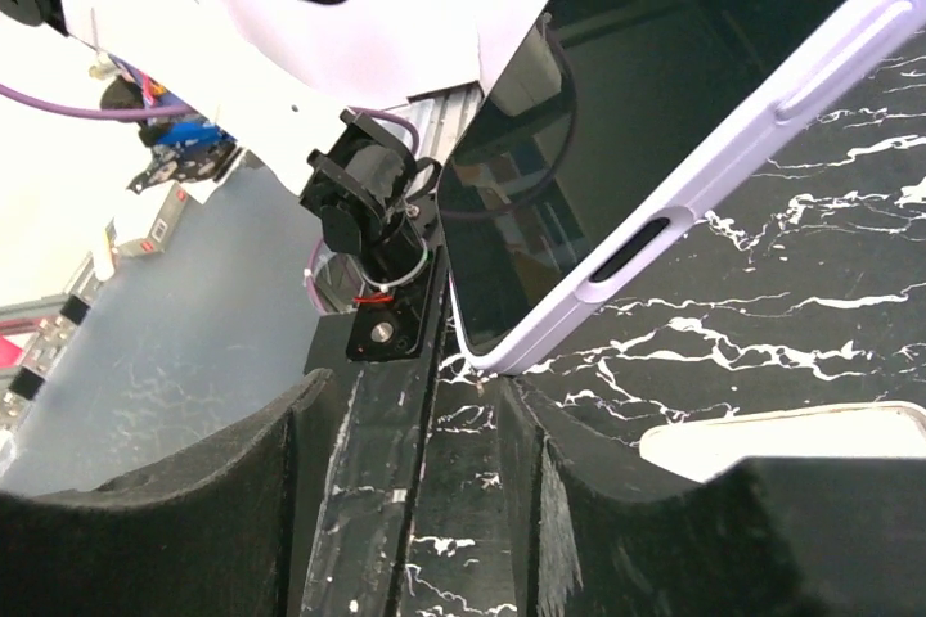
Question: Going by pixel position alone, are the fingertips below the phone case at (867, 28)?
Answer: Yes.

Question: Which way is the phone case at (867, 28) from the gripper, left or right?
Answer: The phone case at (867, 28)? right.

